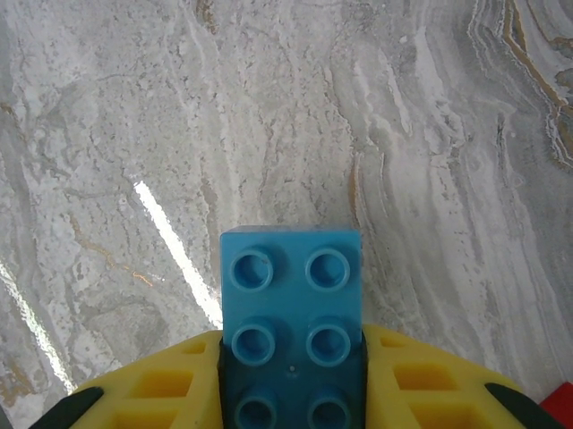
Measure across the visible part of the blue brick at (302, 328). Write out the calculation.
Actual size ≈ 3.1 cm
Opposite edges: (224, 328), (361, 328)
Size in the image = 361 - 224 = 137 px
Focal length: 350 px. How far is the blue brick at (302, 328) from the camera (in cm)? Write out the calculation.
Depth = focal length * actual size / size in the image = 350 * 3.1 / 137 = 7.9 cm
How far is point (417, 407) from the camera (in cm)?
5.7
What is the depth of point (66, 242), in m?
0.15
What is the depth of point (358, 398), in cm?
7.9
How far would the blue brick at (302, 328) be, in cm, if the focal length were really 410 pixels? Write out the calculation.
Depth = focal length * actual size / size in the image = 410 * 3.1 / 137 = 9.3 cm
